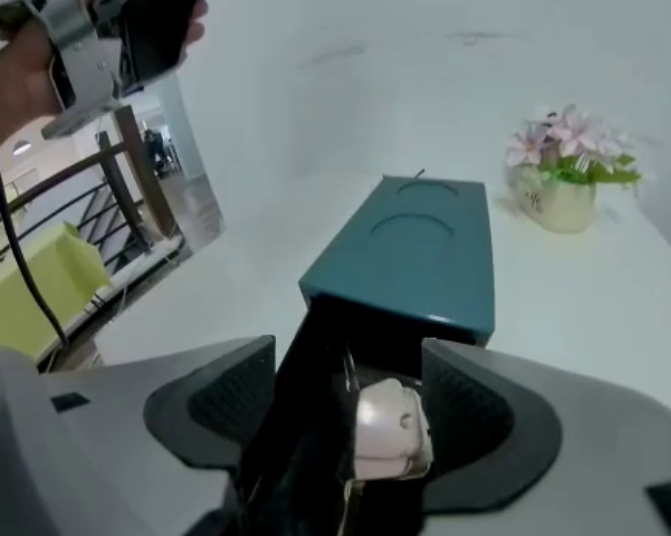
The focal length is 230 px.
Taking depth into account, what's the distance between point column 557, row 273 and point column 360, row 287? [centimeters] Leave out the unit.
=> 25.7
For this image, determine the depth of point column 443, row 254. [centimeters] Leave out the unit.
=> 18.6
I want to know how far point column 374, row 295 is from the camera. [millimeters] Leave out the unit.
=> 171
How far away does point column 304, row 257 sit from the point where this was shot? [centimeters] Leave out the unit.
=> 33.7
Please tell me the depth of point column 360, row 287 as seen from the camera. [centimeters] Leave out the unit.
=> 17.9
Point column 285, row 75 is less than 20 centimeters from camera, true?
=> no
